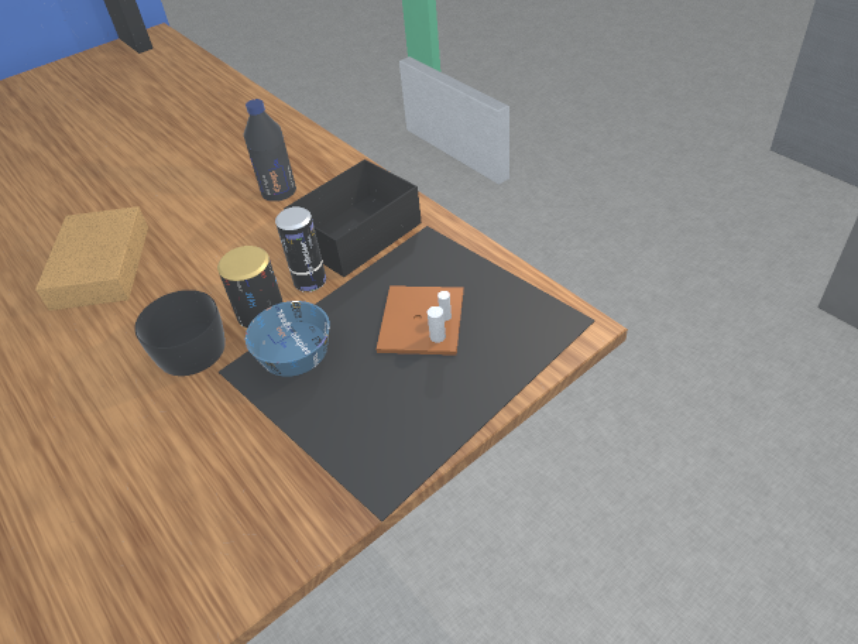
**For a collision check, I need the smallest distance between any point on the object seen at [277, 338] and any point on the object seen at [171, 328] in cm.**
4.0 centimeters

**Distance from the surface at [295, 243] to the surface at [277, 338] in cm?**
14.2 centimeters

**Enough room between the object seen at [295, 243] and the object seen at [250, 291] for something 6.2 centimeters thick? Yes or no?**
No

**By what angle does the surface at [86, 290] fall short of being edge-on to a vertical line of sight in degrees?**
2°

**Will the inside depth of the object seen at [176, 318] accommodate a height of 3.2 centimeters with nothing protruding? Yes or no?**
Yes

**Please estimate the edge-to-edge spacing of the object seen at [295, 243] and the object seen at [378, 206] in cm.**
1.5 centimeters

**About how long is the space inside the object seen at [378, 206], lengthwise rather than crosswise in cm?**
17.5 centimeters

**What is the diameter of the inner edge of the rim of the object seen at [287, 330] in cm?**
11.4 centimeters

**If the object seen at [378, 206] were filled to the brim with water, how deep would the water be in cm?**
7.5 centimeters

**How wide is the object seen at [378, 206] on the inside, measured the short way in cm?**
12.6 centimeters

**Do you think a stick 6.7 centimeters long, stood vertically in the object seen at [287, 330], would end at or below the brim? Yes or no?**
No

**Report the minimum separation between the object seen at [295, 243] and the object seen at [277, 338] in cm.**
6.1 centimeters

